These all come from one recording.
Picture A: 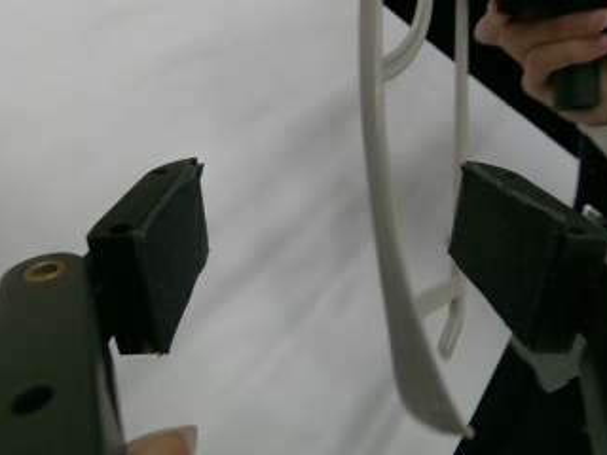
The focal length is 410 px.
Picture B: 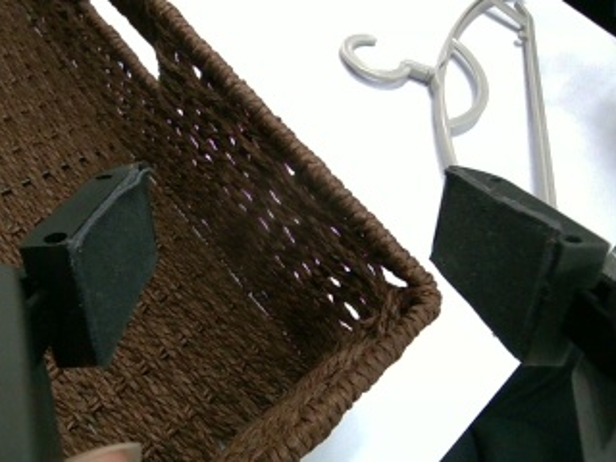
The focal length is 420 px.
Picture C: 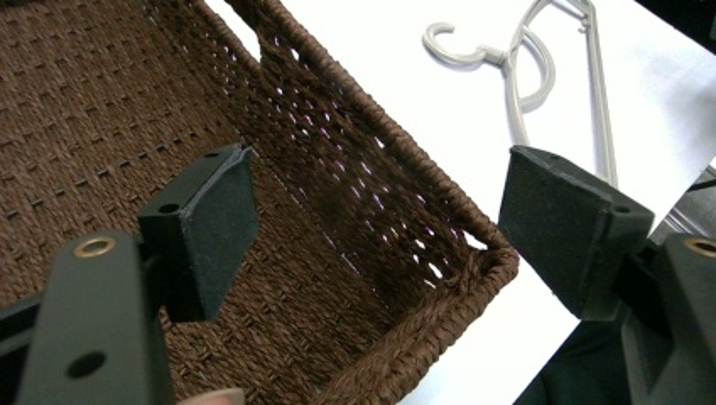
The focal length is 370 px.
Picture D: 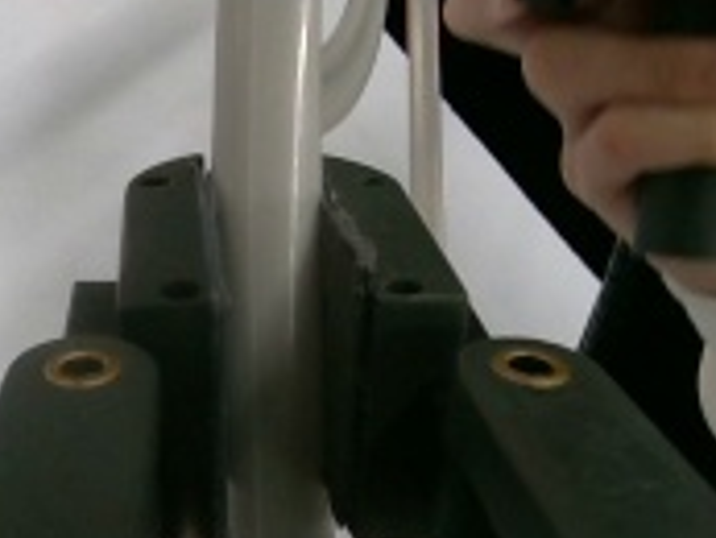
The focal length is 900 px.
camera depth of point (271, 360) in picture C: 0.19 m
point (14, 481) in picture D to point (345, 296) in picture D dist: 0.04 m
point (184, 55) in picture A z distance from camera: 0.36 m
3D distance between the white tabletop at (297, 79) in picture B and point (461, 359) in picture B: 0.23 m
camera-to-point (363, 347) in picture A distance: 0.28 m
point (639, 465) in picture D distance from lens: 0.07 m
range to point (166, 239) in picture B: 0.23 m
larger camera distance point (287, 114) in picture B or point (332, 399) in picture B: Point (287, 114) in picture B
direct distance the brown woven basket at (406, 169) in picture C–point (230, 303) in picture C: 0.13 m
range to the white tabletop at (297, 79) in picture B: 0.33 m
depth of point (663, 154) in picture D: 0.24 m
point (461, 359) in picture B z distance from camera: 0.26 m
